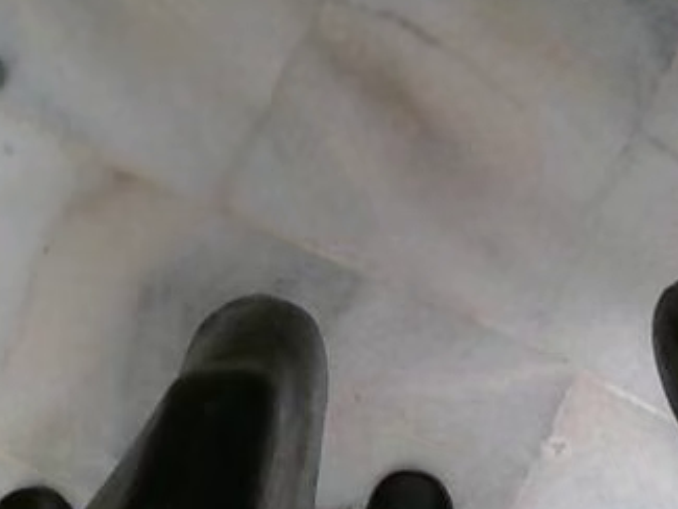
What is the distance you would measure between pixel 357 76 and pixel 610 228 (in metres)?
0.24

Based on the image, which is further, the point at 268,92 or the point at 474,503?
the point at 268,92

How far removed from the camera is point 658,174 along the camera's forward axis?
2.145 ft

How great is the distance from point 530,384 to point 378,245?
0.537 feet

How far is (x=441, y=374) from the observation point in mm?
645

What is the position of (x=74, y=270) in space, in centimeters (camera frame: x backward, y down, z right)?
(-70.6, 1.4, -21.6)

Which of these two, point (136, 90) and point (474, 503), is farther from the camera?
point (136, 90)

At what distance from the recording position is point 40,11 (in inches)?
29.85

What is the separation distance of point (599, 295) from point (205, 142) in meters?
0.34

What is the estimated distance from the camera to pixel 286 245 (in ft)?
2.25

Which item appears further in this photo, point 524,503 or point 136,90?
point 136,90

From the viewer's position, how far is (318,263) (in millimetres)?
677

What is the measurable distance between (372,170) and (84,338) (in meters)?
0.27

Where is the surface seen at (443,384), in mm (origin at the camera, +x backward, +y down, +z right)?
(-643, 102, 82)

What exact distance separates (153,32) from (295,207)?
198mm

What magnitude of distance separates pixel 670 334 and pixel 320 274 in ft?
1.92

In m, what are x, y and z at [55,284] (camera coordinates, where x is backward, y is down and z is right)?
(-0.706, 0.026, -0.231)

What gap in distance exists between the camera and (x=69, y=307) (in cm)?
70.0

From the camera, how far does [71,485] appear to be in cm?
67.0

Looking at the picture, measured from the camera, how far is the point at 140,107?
72.6cm

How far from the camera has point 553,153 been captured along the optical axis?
26.32 inches
